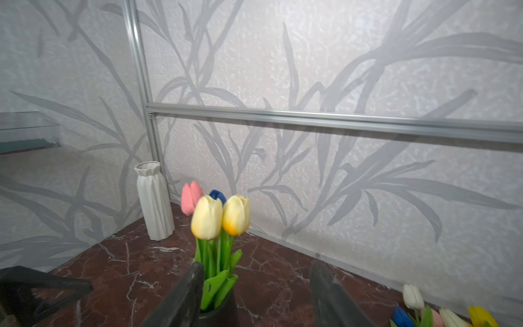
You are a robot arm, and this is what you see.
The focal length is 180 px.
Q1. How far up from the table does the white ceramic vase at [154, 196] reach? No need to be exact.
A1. 0.24 m.

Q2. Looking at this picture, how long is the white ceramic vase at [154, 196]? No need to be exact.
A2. 0.25 m.

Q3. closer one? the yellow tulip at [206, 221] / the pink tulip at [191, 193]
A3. The yellow tulip.

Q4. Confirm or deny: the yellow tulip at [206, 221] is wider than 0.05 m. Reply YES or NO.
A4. NO.

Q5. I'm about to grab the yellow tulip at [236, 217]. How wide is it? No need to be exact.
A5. 0.03 m.

